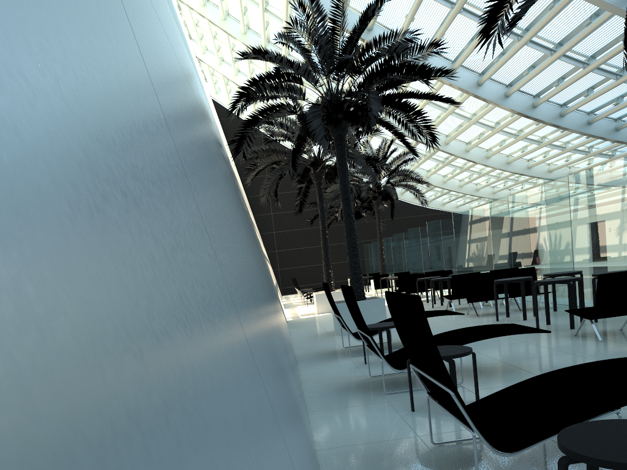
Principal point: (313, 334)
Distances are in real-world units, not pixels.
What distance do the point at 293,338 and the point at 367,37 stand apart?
1079 centimetres

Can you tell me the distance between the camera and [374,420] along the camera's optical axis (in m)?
4.64

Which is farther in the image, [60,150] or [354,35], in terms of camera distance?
[354,35]

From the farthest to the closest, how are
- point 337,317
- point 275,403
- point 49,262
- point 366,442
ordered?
point 337,317 > point 366,442 > point 275,403 > point 49,262

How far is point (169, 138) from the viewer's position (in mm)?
1708

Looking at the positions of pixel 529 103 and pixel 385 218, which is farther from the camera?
pixel 385 218

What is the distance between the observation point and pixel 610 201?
9.52 meters

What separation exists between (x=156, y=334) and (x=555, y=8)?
1469cm

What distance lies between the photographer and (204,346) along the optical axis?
40.4 inches

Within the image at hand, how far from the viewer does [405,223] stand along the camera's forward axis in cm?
3581

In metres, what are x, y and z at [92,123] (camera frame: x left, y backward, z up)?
(0.32, -0.76, 0.30)

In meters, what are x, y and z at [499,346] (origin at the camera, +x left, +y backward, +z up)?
(-2.63, -7.52, -0.17)

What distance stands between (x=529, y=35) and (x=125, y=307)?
15.8m

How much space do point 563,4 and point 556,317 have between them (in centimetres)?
736

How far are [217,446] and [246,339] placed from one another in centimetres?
105

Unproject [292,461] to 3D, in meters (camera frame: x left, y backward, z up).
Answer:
(0.08, -1.97, -0.47)

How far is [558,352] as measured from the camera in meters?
6.62

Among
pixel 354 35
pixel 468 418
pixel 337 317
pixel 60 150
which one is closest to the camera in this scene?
pixel 60 150

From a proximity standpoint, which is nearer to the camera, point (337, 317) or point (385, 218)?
point (337, 317)

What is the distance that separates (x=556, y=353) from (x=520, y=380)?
1.44m

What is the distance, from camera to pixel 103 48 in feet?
3.52

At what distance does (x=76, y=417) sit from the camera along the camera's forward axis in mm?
398

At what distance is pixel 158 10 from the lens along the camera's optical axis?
161 inches
